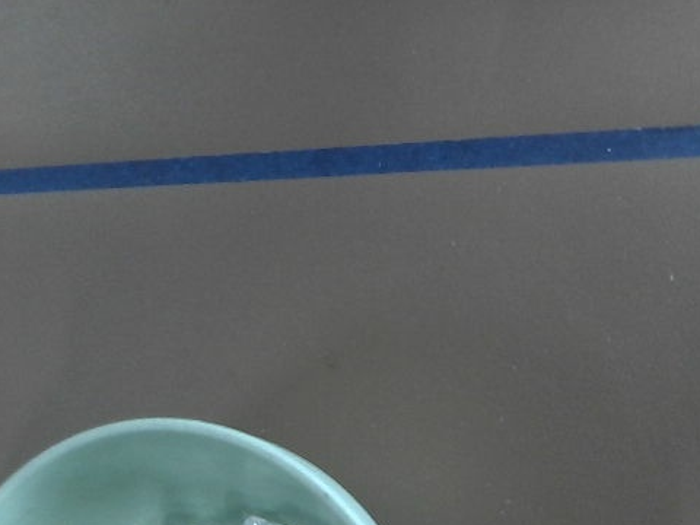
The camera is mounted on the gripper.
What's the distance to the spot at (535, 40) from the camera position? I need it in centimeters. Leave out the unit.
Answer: 21.8
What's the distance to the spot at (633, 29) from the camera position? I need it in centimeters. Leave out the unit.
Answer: 21.0
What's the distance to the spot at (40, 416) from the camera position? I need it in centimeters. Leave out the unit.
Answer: 24.6
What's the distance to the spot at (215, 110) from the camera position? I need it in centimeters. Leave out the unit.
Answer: 24.7
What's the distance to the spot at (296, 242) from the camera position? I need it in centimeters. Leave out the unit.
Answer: 22.9
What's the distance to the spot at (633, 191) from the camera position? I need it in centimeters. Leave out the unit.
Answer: 20.1
